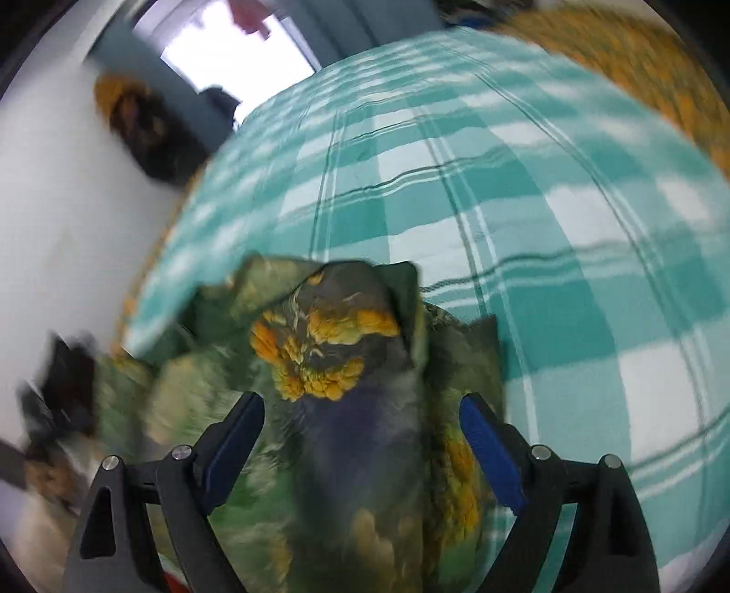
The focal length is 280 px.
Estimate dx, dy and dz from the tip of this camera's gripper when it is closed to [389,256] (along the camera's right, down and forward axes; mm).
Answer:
(26, -91, 129)

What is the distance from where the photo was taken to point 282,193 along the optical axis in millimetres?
427

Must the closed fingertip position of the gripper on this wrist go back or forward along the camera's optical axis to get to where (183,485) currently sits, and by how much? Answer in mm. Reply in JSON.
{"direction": "back", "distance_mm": 77}

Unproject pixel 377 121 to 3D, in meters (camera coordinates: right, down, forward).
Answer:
(0.031, -0.363, 0.434)

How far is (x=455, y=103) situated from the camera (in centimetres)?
37.3

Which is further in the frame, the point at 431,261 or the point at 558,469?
the point at 431,261

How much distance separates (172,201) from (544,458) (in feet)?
9.187

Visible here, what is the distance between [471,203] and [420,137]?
183mm

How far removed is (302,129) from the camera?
582 mm

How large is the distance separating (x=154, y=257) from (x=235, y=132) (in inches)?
29.91

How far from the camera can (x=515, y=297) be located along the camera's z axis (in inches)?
7.35

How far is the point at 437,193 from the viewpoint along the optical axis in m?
0.275

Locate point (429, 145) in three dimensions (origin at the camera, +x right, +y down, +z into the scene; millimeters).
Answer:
(95, -236, 329)

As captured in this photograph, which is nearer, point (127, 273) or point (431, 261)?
point (431, 261)

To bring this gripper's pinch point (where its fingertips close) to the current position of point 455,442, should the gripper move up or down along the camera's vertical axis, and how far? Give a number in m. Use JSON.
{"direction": "down", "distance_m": 0.034}

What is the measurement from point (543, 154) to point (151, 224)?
100.90 inches

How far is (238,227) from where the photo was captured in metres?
0.440

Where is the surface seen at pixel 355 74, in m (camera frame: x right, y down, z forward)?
(-0.020, -0.880, 0.744)

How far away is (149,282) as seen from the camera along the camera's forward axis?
22.91 inches

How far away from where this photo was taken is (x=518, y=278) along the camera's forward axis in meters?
0.193

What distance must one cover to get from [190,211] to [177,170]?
174.2cm

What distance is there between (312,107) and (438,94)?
1.454ft

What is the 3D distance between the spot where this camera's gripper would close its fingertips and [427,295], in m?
0.119

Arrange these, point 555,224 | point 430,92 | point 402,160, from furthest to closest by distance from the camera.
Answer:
point 430,92, point 402,160, point 555,224

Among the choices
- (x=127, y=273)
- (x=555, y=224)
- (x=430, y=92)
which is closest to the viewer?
(x=555, y=224)

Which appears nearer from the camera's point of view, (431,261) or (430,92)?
(431,261)

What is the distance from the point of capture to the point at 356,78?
700mm
